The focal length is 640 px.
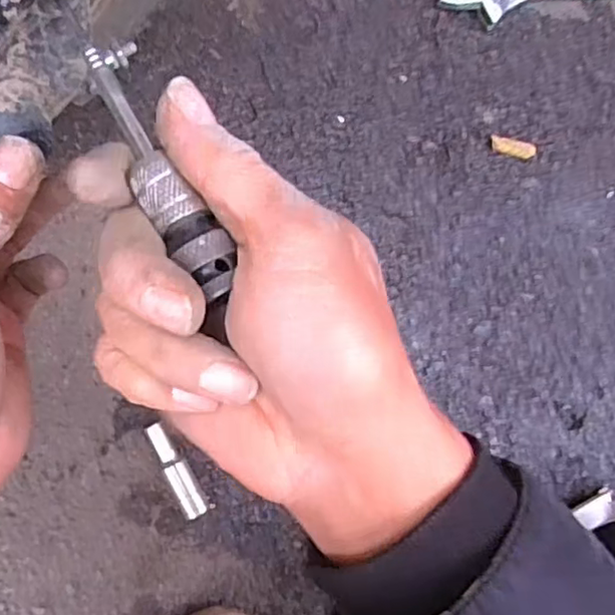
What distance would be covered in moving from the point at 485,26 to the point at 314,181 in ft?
0.67

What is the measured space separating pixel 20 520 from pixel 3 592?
0.06 meters

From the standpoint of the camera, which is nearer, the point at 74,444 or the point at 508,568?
the point at 508,568

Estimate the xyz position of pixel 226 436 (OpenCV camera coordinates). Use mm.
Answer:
(-27, 43, 209)

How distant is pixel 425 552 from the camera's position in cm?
20.9

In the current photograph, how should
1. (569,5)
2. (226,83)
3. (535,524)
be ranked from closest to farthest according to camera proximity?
(535,524), (226,83), (569,5)

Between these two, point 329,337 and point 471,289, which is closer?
point 329,337

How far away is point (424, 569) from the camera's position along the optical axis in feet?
0.68

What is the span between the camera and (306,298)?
0.18m

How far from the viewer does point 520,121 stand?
580 millimetres

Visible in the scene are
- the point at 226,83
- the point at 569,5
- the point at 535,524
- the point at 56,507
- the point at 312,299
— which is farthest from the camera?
the point at 569,5

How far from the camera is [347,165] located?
1.788ft

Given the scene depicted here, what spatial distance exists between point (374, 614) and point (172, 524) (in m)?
0.32

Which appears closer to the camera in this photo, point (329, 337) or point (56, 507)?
point (329, 337)

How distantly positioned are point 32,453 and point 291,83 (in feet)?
1.19

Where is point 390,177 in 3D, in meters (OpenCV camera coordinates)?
(0.069, -0.110, 0.553)

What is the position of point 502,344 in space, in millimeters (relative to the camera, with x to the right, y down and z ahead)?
(166, 32, 562)

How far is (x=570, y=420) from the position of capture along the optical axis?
56.9cm

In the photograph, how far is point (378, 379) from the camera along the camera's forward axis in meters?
0.18

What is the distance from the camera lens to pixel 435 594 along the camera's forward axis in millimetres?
206

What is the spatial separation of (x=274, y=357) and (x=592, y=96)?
526 mm

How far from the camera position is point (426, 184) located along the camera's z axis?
0.56 m

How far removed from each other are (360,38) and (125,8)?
25.4 cm
